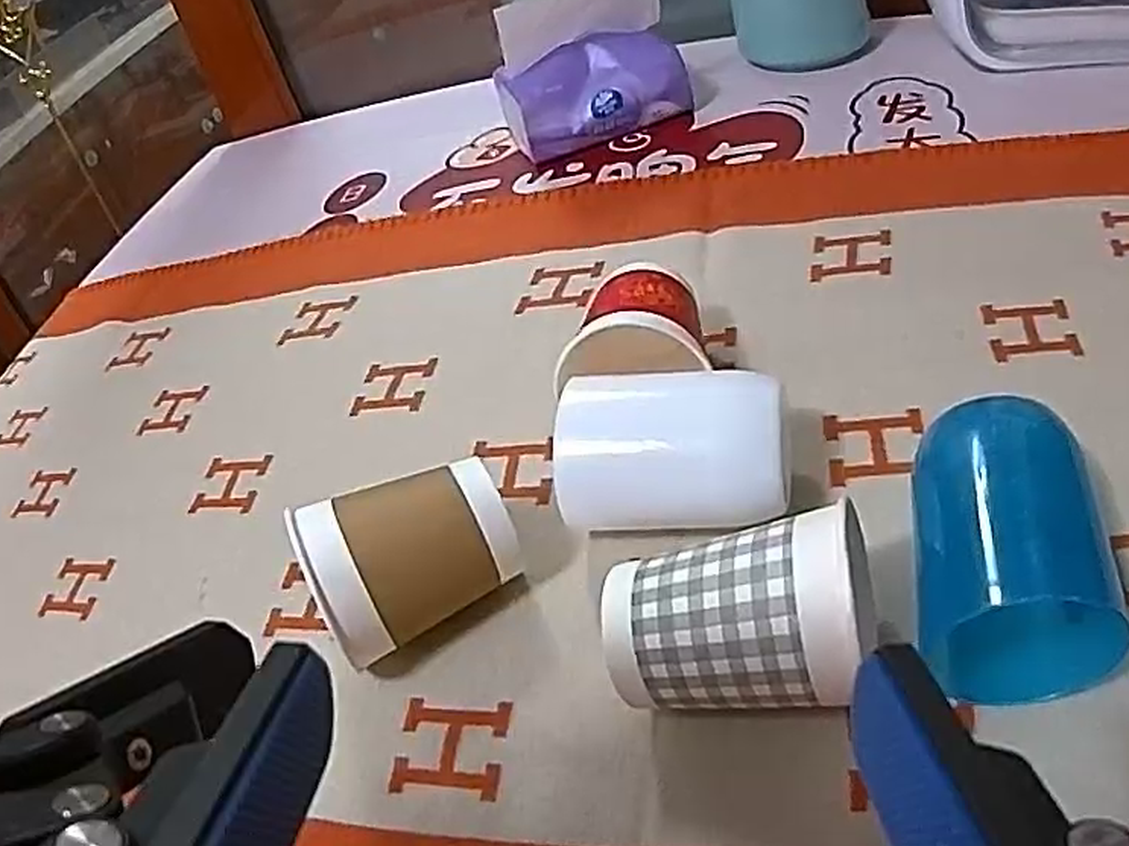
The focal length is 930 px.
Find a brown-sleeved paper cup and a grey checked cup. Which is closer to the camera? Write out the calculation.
Brown-sleeved paper cup: pixel (411, 558), depth ≈ 35.2 cm
Grey checked cup: pixel (733, 609), depth ≈ 28.3 cm
Compare the depths: 28.3 < 35.2
Closer: grey checked cup
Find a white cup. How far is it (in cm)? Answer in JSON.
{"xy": [673, 450], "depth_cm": 35.9}
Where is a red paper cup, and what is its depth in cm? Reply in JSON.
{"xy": [637, 322], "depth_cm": 39.0}
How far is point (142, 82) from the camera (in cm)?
103.7
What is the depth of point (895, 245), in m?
0.496
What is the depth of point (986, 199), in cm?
50.6
